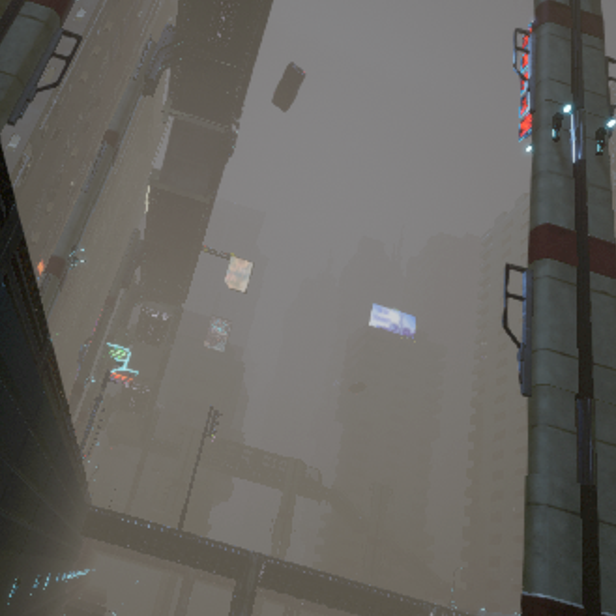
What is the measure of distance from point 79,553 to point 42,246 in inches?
996

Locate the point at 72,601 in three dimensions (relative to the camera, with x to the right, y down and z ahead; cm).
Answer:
(-2450, 3027, 5955)

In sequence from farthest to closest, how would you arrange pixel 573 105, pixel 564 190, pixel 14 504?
pixel 573 105, pixel 564 190, pixel 14 504

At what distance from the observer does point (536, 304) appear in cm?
1590

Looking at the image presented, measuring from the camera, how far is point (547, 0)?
20.8 m

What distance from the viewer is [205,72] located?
1659 inches

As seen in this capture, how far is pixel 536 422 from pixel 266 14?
32955 mm

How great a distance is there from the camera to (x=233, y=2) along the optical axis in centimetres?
3608

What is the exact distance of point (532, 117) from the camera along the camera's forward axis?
1912cm

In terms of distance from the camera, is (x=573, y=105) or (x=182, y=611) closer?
(x=573, y=105)

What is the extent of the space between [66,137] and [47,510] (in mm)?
31358

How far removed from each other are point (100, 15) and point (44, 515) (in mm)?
36969

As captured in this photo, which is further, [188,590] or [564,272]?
[188,590]

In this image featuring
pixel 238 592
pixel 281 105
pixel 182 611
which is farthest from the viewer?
pixel 182 611

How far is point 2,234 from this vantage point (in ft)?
28.6

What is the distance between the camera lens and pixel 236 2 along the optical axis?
119 ft

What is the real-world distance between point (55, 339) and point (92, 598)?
34922 millimetres

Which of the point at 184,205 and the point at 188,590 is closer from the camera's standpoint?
the point at 184,205

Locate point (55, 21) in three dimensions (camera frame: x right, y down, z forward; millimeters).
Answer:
(-6788, -7686, 14959)

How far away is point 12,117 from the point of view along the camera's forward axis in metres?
13.6

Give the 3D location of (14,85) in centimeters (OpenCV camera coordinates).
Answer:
(-728, -552, 1370)

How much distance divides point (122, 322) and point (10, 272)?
5990 centimetres

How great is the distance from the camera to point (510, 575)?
85099 millimetres
